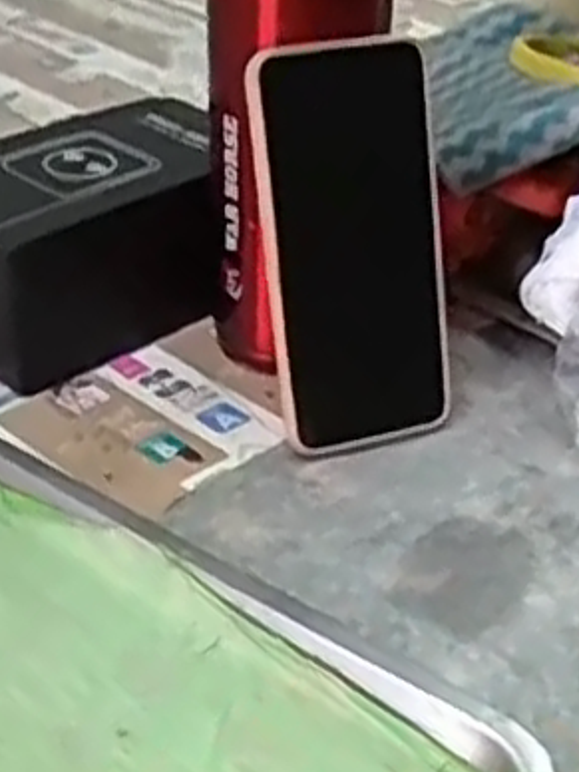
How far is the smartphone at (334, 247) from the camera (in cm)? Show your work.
Edges: (331, 42), (373, 446)
Actual size parallel to the image plane ≈ 17.1 cm
Apparent size = √((373 - 331)² + (446 - 42)²) = 406 px
Focal length ≈ 1220 px
Depth = focal length · actual size / apparent size = 1220 · 17.1 / 406 = 51.4 cm
